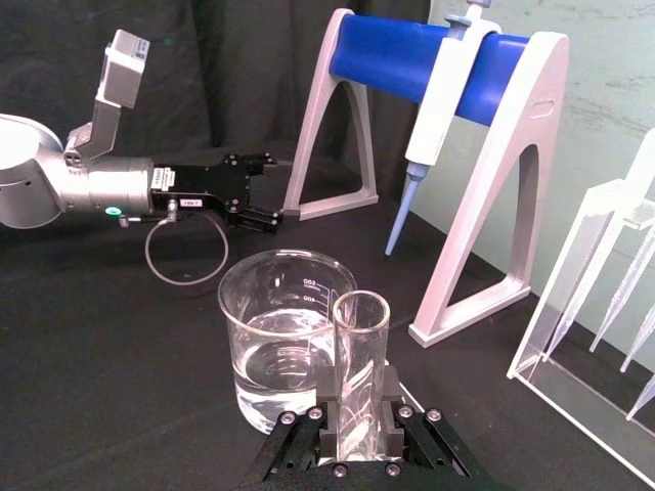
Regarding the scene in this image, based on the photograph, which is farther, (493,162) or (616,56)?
(616,56)

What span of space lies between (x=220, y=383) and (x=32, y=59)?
2.111 feet

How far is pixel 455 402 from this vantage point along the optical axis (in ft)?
1.129

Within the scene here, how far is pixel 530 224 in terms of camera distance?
400mm

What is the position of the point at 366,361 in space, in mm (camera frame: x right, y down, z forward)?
(13, 37, 130)

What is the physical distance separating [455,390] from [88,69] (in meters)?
0.753

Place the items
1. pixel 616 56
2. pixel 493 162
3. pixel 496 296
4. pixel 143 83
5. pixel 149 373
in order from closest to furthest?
1. pixel 493 162
2. pixel 149 373
3. pixel 496 296
4. pixel 616 56
5. pixel 143 83

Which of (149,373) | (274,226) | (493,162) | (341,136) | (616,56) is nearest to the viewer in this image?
(493,162)

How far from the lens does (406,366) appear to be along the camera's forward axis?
0.376 meters

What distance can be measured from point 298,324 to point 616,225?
0.242 m

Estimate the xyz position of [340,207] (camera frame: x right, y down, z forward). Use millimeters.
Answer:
(21, -61, 629)

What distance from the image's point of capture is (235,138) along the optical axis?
2.871 ft

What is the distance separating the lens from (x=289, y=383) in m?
0.266

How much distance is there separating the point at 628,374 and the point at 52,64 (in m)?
0.896

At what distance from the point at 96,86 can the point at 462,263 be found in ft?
2.274

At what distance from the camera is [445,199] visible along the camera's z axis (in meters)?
0.976

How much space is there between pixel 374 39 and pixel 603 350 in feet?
1.319

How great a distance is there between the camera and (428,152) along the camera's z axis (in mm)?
352

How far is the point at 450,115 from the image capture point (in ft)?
1.120

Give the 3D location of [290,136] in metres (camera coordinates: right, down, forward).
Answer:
(-0.084, -0.252, 0.922)

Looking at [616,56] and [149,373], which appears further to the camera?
[616,56]

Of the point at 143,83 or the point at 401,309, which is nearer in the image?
the point at 401,309

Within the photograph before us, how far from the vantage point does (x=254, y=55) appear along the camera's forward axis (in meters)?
0.800
